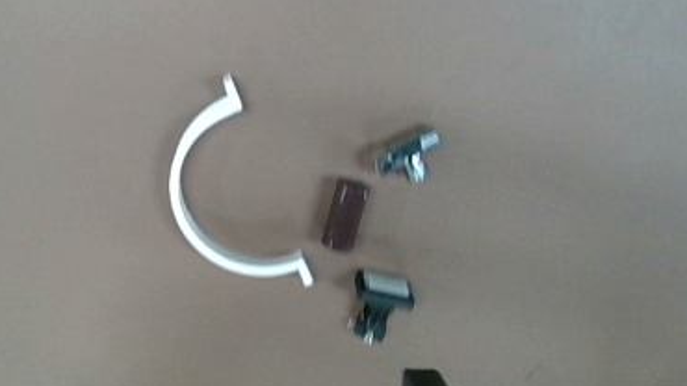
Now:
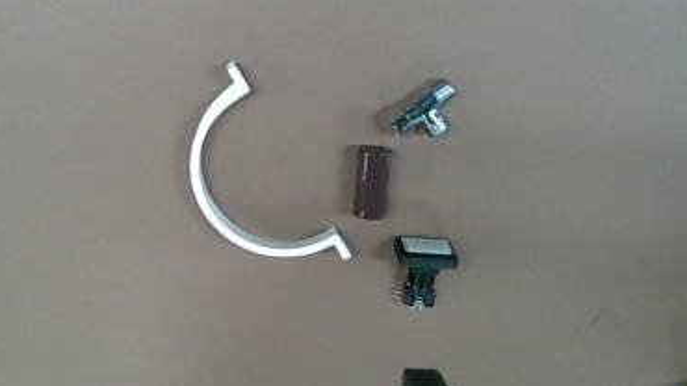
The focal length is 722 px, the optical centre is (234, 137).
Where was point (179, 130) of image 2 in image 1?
[164, 135]
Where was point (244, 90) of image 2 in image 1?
[236, 105]
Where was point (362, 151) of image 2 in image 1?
[341, 183]
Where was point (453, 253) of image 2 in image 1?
[410, 293]
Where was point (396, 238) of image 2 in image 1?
[358, 271]
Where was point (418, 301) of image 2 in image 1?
[369, 334]
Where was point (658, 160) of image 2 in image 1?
[616, 235]
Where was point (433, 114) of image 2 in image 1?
[415, 158]
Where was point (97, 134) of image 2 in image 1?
[82, 124]
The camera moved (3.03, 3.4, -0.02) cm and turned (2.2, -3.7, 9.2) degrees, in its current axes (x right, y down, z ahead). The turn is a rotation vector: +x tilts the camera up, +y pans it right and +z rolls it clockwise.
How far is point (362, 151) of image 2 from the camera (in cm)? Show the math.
Match in image 1: (341, 183)
Lens distortion: small
Corrected for the turn = (341, 183) rotated by (-2.2, 3.7, -9.2) degrees = (398, 190)
Disparity in y = 190 - 151 = 39 px
Pixels from centre = 190 - 137 = 53 px
Depth = (focal length * move down - pixels from centre * move ahead) / disparity = (722 * 3.4 - 53 * (-0.02)) / 39 = (2454.8 - (-1.06)) / 39 = 2455.86 / 39 = 63.0 cm
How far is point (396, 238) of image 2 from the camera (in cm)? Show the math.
Match in image 1: (358, 271)
Lens distortion: small
Corrected for the turn = (358, 271) rotated by (-2.2, 3.7, -9.2) degrees = (430, 276)
Disparity in y = 276 - 238 = 38 px
Pixels from centre = 276 - 137 = 139 px
Depth = (focal length * move down - pixels from centre * move ahead) / disparity = (722 * 3.4 - 139 * (-0.02)) / 38 = (2454.8 - (-2.78)) / 38 = 2457.58 / 38 = 64.7 cm
